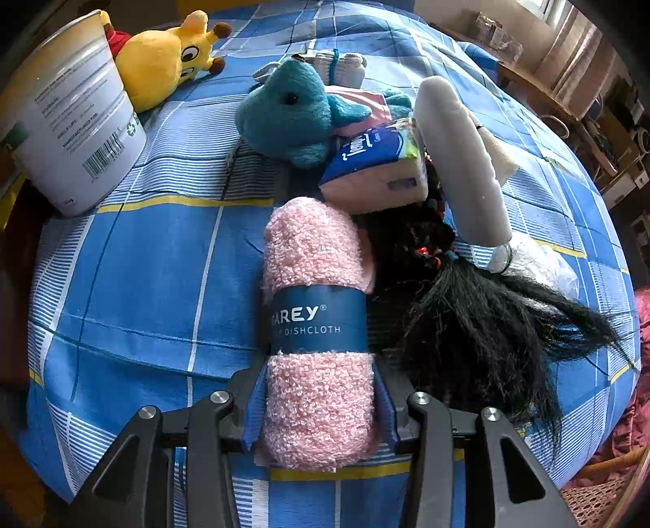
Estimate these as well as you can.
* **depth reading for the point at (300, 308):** 9.3 cm.
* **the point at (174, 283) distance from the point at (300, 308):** 8.6 cm.
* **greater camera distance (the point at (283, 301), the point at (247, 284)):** The point at (247, 284).
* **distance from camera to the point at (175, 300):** 12.5 cm.
